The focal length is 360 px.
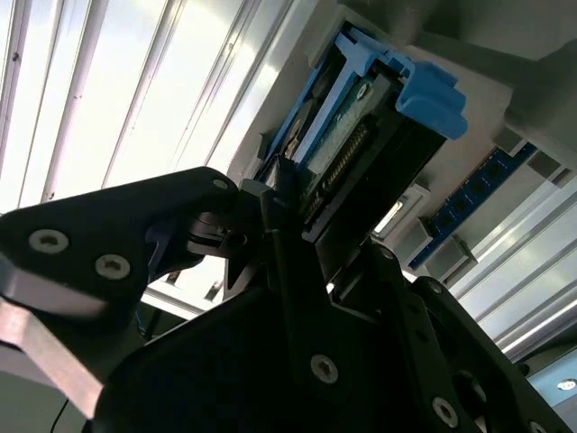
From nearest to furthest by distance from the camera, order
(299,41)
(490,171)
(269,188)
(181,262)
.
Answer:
(181,262), (269,188), (299,41), (490,171)

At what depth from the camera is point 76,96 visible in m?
0.248

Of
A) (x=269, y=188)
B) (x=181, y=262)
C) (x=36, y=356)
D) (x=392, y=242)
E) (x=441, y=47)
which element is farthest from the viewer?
(x=392, y=242)

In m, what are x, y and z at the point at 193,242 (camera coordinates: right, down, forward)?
(-0.027, 0.008, 0.104)

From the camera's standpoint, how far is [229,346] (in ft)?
0.223

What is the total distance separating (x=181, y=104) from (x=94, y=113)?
0.212ft

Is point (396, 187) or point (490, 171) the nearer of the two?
point (396, 187)

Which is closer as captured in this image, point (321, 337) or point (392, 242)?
point (321, 337)

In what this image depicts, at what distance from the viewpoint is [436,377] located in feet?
0.245

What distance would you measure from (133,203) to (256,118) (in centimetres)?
17.5

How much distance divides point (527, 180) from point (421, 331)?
0.237 m

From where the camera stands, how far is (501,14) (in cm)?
20.7

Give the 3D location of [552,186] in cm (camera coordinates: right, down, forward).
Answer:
(20.6, -2.2, 27.4)

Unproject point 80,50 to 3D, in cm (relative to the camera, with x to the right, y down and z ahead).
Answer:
(-13.4, -10.8, 23.1)

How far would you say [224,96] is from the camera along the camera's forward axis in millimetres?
244

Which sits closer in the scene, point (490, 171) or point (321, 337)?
point (321, 337)

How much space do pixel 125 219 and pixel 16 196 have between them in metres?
0.283

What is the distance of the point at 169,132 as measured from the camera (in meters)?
0.259

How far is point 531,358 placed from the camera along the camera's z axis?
14.43 inches

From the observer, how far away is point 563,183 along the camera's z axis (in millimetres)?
239

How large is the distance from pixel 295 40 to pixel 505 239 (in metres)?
0.236

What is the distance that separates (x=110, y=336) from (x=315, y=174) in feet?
0.276

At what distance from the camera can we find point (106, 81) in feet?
0.791
